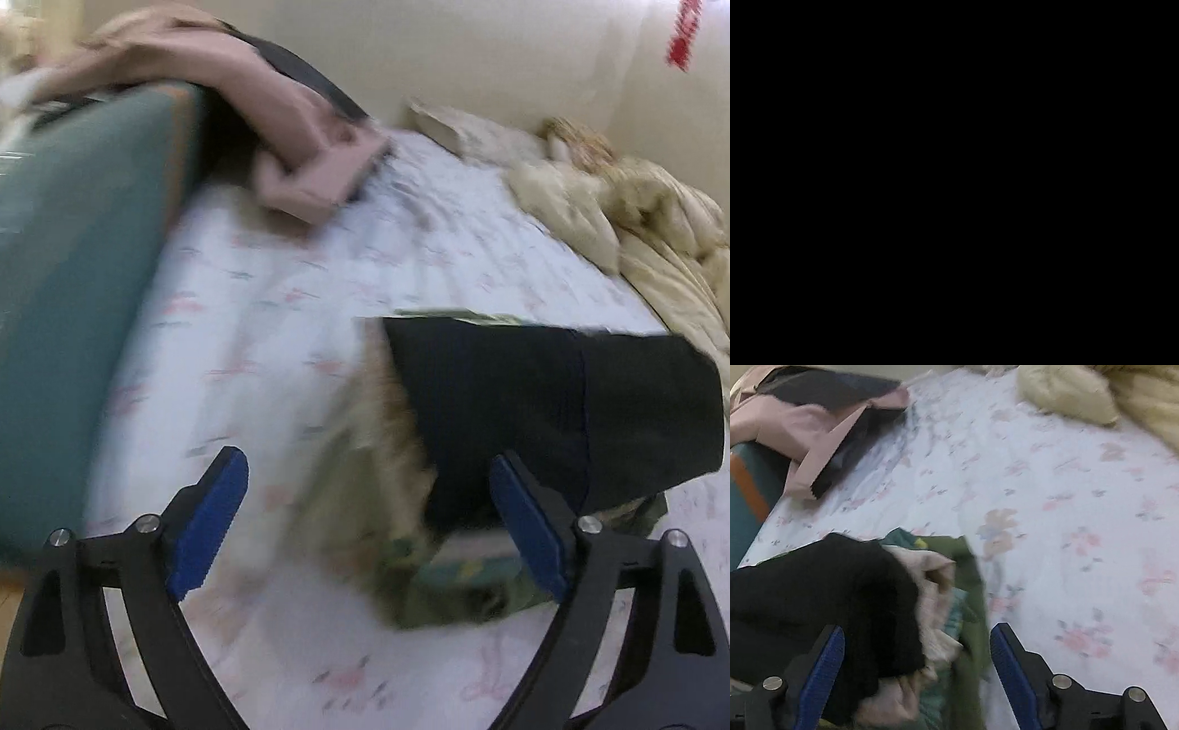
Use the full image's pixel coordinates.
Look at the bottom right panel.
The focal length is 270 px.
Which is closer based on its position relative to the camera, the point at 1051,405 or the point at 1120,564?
the point at 1120,564

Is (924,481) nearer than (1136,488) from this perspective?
No

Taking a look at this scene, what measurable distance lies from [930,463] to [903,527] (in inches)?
6.04

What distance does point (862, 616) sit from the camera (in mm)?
141

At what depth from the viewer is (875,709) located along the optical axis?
133 mm

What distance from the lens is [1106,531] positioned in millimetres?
259

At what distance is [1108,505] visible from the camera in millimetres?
280

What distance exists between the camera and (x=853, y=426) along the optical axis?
511 millimetres

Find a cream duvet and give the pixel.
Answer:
(1172, 365)

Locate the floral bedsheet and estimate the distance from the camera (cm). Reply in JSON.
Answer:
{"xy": [1128, 574], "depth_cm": 22.1}

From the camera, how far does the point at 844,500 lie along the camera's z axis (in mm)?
480

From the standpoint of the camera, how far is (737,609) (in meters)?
0.156

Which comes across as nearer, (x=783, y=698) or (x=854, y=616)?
(x=783, y=698)

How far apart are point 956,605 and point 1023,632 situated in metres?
0.063

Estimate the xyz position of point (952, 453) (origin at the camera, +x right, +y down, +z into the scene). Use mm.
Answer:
(-1, -167, 465)

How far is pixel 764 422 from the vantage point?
1.532 ft

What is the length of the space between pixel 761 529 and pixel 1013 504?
50.3 cm

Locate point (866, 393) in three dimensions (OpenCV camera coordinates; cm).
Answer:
(-22.0, -41.5, 61.7)

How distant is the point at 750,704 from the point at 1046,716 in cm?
8.3
